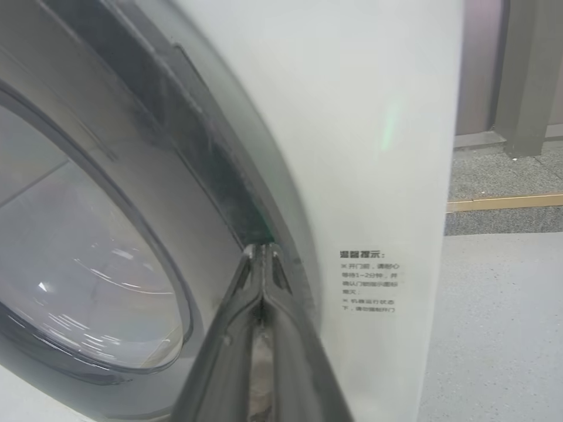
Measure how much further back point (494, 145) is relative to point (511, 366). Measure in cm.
Around 43.8 cm.

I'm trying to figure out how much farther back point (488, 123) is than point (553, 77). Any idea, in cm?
Around 20.6 cm.

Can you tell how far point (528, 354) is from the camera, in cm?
Around 55.9 cm.

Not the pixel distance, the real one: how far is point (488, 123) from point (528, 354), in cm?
Around 75.6 cm.

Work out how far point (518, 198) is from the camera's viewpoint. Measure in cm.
Around 78.2 cm.

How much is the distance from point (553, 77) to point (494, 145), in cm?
Around 24.4 cm.

